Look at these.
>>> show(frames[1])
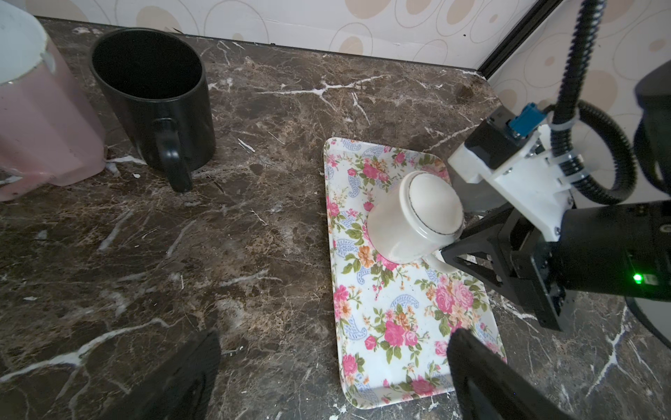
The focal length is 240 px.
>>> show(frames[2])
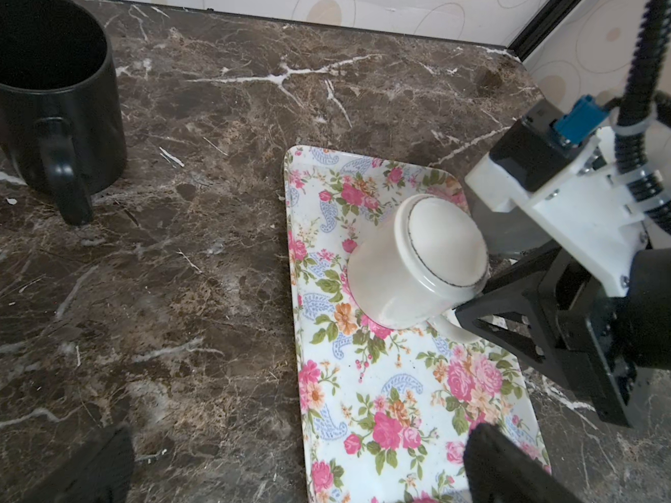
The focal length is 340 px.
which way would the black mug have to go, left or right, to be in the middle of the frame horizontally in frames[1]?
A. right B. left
A
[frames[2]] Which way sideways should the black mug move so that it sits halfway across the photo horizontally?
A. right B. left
A
